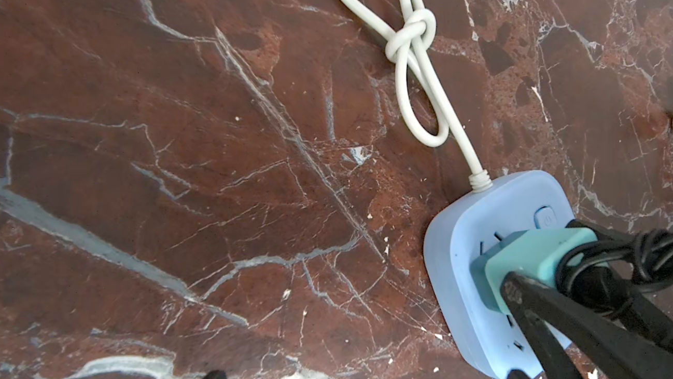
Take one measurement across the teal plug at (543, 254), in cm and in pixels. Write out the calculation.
True size ≈ 5.7 cm
Edges: (479, 291), (588, 229)
Apparent size = √((588 - 479)² + (291 - 229)²) = 125 px
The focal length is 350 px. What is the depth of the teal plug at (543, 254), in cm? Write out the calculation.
Distance from the camera = focal length · true size / apparent size = 350 · 5.7 / 125 = 16.0 cm
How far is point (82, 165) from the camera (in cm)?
14.3
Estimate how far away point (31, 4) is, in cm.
14.2
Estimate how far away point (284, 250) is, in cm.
17.3
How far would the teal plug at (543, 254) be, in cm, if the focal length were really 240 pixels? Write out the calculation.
Distance from the camera = focal length · true size / apparent size = 240 · 5.7 / 125 = 10.9 cm
